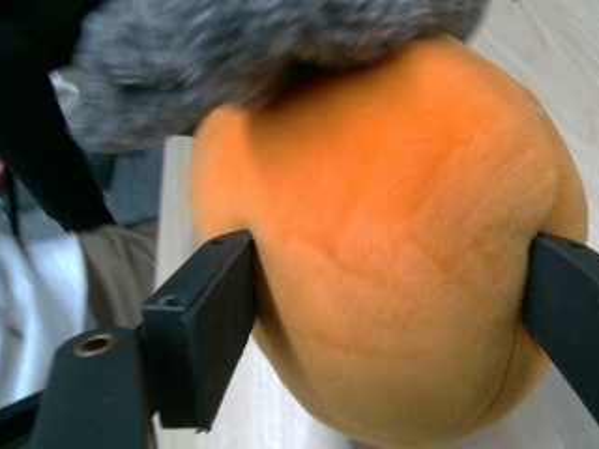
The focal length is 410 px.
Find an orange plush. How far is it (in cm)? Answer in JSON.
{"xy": [395, 176], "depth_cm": 9.4}
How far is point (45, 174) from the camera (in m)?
0.409
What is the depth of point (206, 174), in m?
0.103
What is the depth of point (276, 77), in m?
0.099
